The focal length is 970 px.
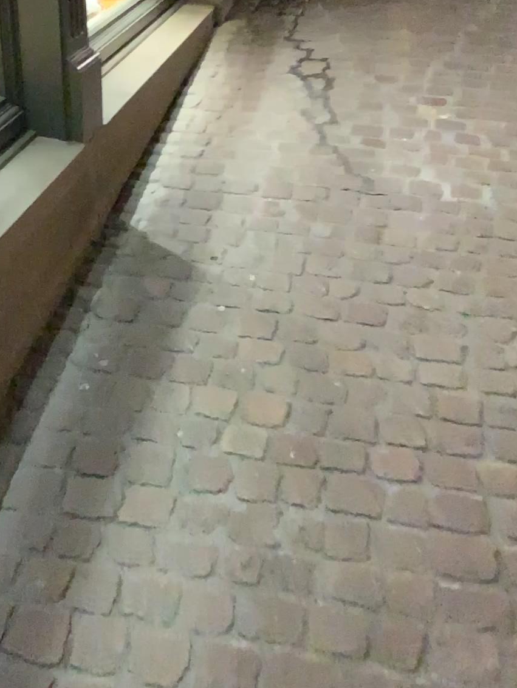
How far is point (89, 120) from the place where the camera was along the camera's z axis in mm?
2433

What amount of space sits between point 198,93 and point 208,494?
2.02 m

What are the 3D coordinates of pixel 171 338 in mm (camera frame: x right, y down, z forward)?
(-196, -11, 2176)

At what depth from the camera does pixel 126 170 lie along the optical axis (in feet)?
9.13

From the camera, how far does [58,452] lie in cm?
185

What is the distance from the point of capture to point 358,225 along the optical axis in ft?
8.77

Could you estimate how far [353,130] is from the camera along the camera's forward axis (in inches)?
127

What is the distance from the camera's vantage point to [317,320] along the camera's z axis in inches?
88.9

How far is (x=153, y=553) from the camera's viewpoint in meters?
1.65

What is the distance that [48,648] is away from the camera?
1481 millimetres

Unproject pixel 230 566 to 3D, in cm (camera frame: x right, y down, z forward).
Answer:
(-5, 38, 164)

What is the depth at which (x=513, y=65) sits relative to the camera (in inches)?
151

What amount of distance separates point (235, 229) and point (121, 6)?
4.06ft

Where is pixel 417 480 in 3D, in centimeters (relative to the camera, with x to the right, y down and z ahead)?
(30, 25, 183)

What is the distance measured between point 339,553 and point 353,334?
667 mm
